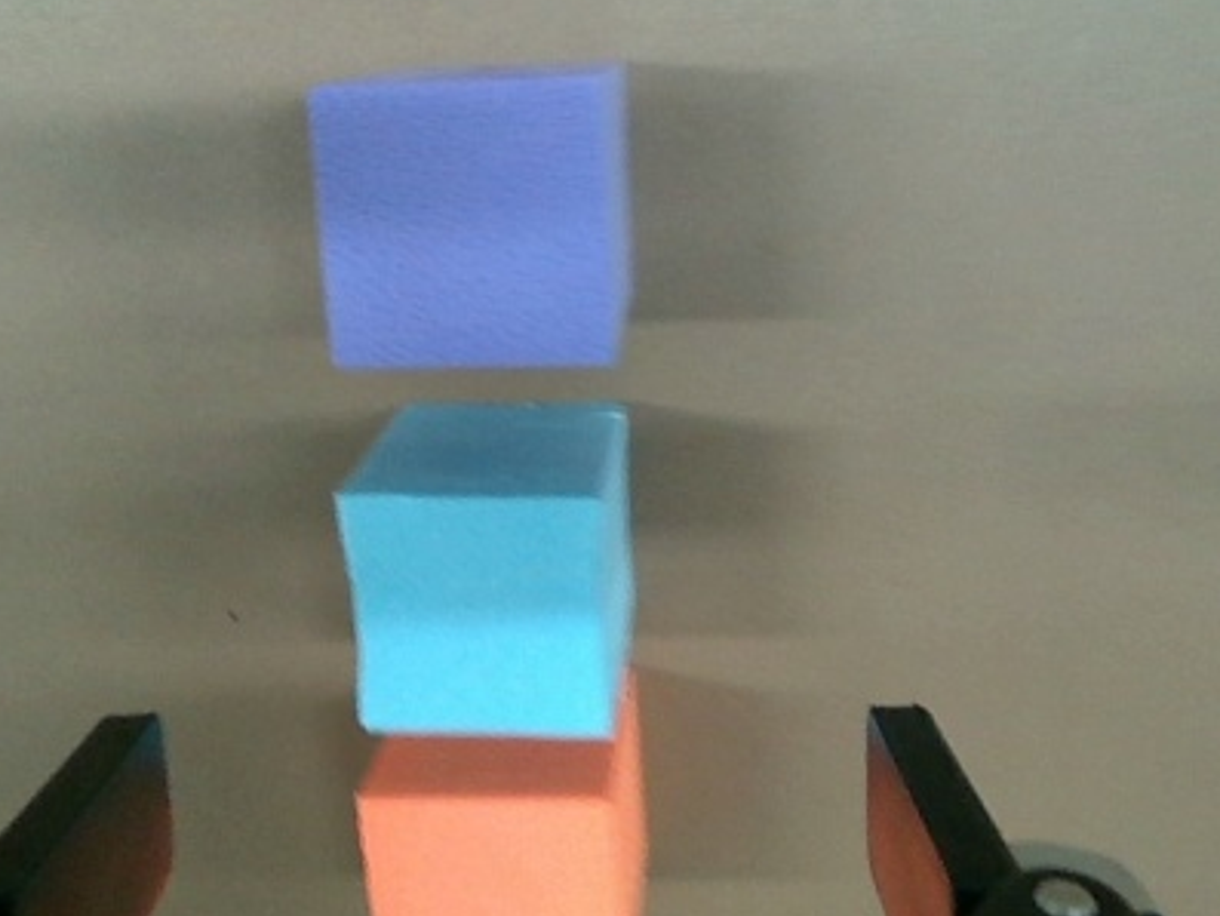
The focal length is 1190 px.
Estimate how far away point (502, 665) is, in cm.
25.8
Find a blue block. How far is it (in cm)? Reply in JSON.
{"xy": [484, 511], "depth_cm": 24.9}
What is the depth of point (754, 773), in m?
0.333
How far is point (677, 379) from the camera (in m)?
0.305
